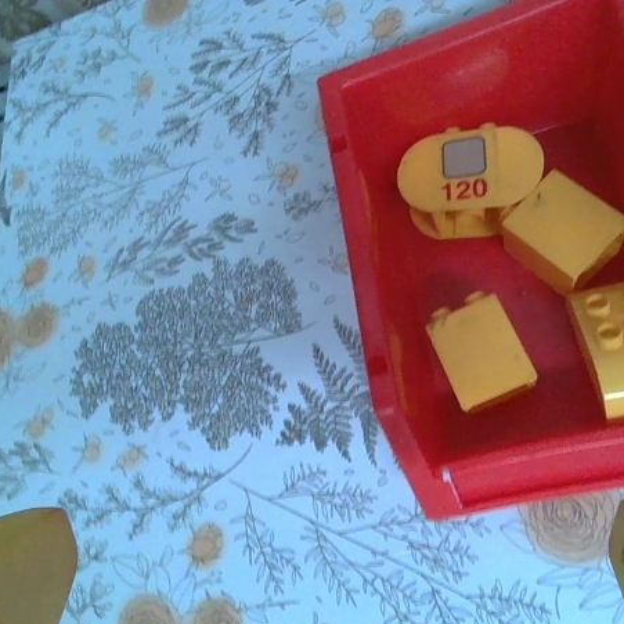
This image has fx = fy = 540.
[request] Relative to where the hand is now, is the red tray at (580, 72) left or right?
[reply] Right
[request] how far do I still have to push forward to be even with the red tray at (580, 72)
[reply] 18.0 cm
